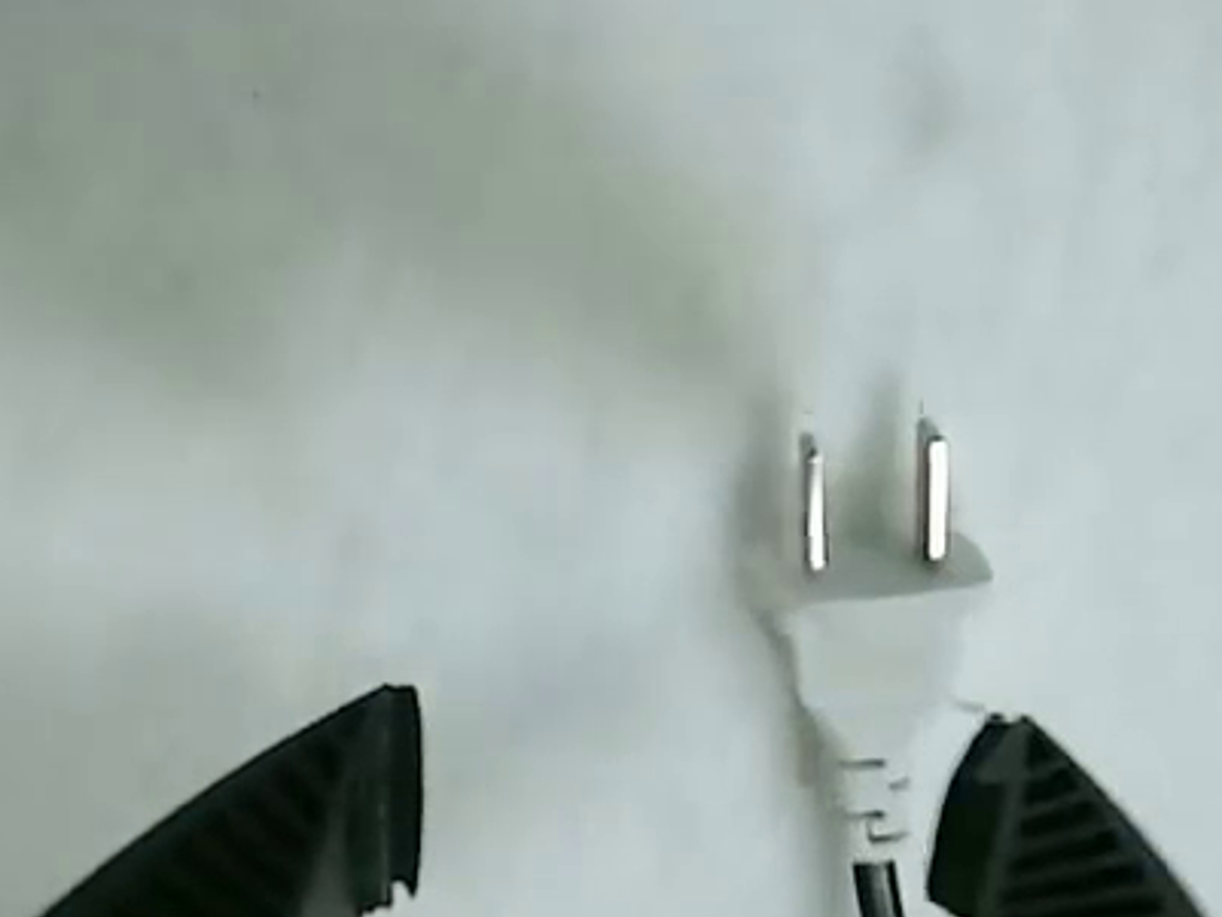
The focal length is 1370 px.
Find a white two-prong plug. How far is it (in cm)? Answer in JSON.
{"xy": [866, 613], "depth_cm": 16.0}
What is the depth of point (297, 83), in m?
0.138
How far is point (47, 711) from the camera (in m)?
0.169
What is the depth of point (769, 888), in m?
0.176
